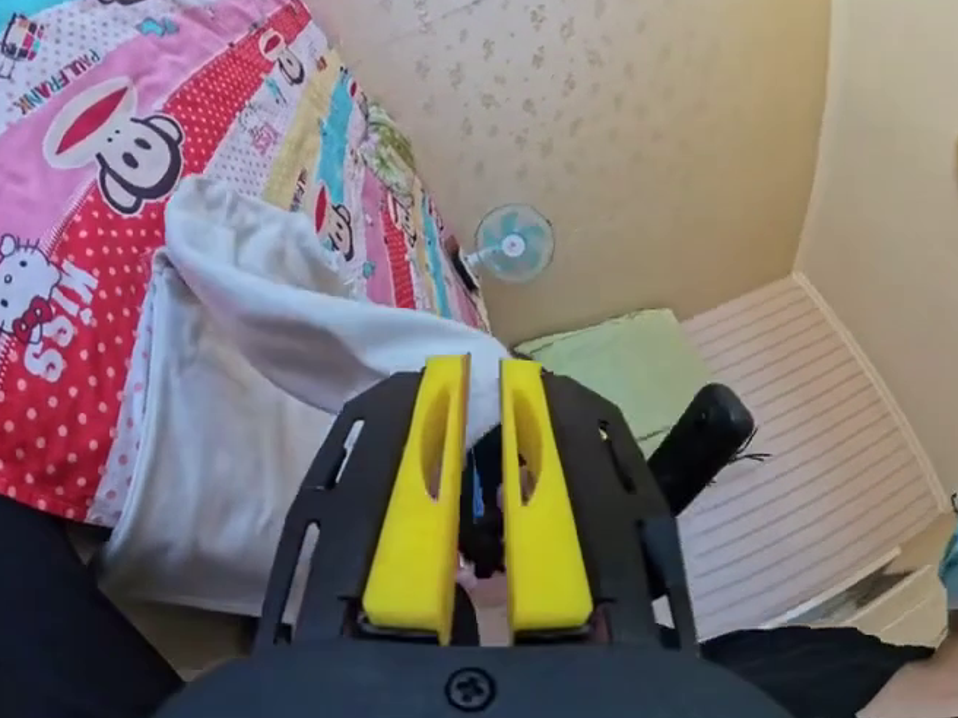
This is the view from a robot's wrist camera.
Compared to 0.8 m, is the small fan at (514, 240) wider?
No

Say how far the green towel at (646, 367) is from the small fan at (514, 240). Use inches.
Just about 50.6 in.

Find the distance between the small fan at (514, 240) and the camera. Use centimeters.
Somewhere near 180.9 cm.

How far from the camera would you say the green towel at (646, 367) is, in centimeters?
The depth is 254.4 cm.

